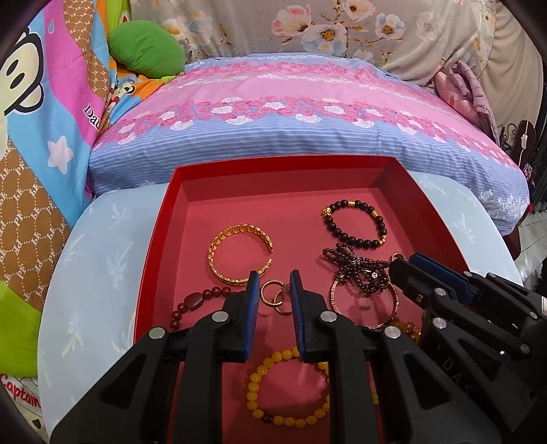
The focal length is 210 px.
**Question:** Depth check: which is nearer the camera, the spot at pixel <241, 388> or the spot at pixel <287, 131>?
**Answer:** The spot at pixel <241, 388>

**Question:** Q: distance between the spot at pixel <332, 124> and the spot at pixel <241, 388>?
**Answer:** 32.7 cm

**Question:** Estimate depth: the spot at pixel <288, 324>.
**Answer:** 14.3 cm

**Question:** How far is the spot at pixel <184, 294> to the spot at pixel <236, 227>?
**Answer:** 7.7 cm

